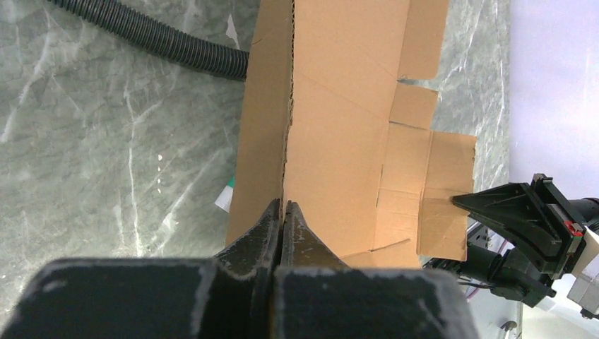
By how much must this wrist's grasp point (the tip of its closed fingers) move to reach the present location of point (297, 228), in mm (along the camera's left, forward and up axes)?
(-5, -44, -2)

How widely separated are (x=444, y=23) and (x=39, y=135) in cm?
45.4

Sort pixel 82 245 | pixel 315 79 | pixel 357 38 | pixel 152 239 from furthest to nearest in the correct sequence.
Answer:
1. pixel 357 38
2. pixel 315 79
3. pixel 152 239
4. pixel 82 245

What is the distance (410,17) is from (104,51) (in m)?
0.358

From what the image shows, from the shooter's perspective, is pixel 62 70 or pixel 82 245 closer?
pixel 62 70

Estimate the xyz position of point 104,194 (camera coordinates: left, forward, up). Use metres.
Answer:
(0.160, 0.248, -0.019)

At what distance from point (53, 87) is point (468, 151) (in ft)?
1.483

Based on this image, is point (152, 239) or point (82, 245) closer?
point (82, 245)

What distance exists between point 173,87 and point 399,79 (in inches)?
11.30

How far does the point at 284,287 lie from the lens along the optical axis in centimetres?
3.3

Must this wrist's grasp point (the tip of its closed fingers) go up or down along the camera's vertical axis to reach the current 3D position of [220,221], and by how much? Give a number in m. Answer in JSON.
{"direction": "down", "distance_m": 0.033}

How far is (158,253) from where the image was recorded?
28.0cm

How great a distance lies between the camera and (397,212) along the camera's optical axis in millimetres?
416

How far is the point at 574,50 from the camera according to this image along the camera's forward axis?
0.585 m

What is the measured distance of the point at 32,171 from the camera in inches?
8.68

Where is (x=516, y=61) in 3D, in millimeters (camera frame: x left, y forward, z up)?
(-480, 666, 242)

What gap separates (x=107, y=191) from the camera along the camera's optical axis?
0.820 feet

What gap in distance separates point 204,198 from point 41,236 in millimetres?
126

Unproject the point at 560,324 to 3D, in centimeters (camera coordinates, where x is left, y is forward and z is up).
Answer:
(-73.2, 84.5, -42.8)

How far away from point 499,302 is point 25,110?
98.6 centimetres

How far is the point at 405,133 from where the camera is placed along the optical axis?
0.412m

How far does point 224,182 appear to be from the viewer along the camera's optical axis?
12.10 inches

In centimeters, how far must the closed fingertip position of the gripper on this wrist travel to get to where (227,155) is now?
17.2

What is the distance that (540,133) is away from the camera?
676mm

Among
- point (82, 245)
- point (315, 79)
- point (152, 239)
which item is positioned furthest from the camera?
point (315, 79)

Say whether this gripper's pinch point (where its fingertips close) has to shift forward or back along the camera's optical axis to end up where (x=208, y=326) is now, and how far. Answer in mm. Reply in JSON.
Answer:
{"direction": "back", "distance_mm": 115}
